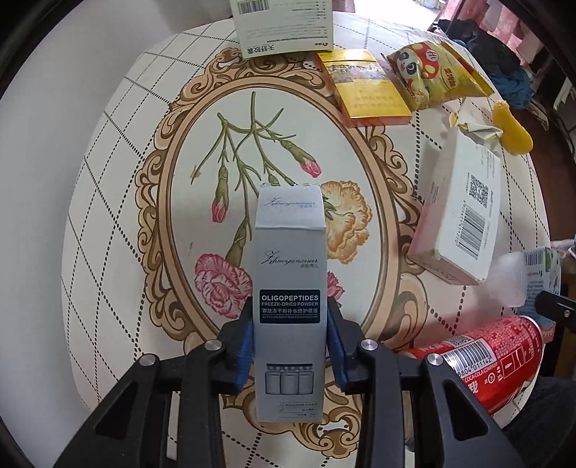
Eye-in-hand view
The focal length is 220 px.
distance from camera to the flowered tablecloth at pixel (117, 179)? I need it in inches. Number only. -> 6.2
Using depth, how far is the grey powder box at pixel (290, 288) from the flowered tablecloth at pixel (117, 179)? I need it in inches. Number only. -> 7.3
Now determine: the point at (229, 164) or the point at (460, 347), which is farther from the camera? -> point at (229, 164)
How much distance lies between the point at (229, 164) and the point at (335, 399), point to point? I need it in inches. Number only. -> 6.8
